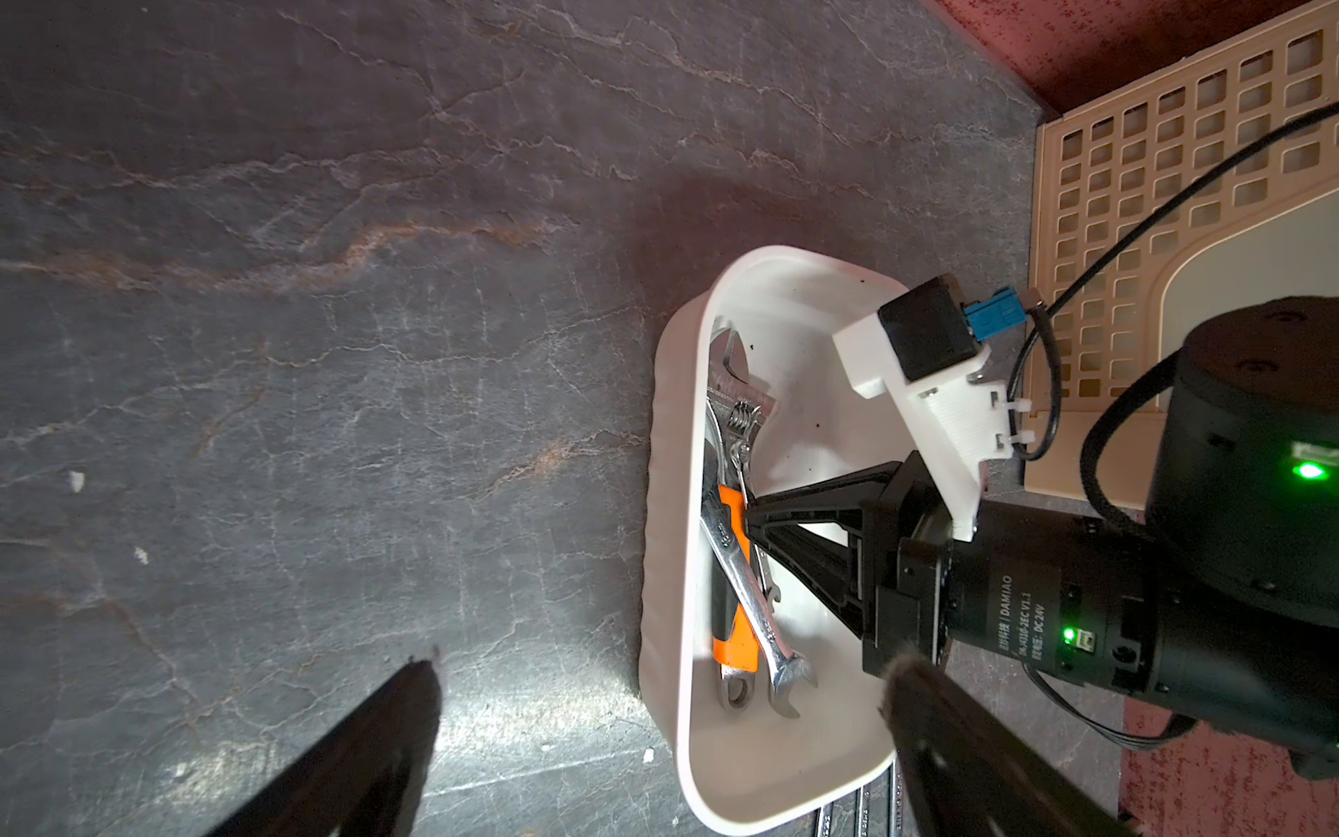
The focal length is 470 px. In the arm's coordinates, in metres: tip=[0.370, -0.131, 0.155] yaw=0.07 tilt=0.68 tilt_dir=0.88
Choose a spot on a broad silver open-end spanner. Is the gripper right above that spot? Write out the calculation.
Broad silver open-end spanner: pixel (788, 667)
Where the gripper would land: (516, 532)
Offset right in the image ≈ 0.149 m
Offset up in the image ≈ -0.086 m
Image right, in the arm's axes = (cos(yaw), sin(yaw)) = (cos(0.07), sin(0.07)) = (0.998, 0.070)
Image up, in the arm's axes = (-sin(yaw), cos(yaw)) = (-0.070, 0.998)
Move = offset right × image right + offset up × image up = 0.149 × (0.998, 0.070) + (-0.086) × (-0.070, 0.998) = (0.155, -0.075) m
Goal = tip + move = (0.370, -0.131) + (0.155, -0.075) = (0.525, -0.206) m
Distance to move = √(0.155² + (-0.075)²) = 0.172 m
Lined up (within 0.02 m)? 0.172 ≥ 0.02, so no
